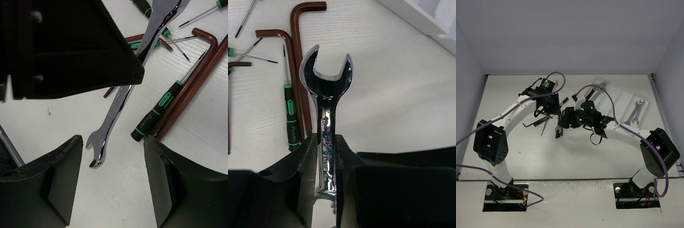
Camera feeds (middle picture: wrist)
Figure out the depth difference between pixel [373, 42] and the closer pixel [271, 72]
Give it in centimeters. Tell me briefly.
Pixel [373, 42] sits 4.2 cm further back.

Figure out the depth difference between pixel [307, 120] and the closer silver open-end wrench located at [326, 95]
Give it in centimeters. Tell me briefly.
Pixel [307, 120] sits 14.5 cm further back.

Figure out the depth difference between pixel [375, 92] and the closer pixel [288, 64]
Give it in centimeters. Tell me briefly.
Pixel [375, 92] sits 7.0 cm further back.

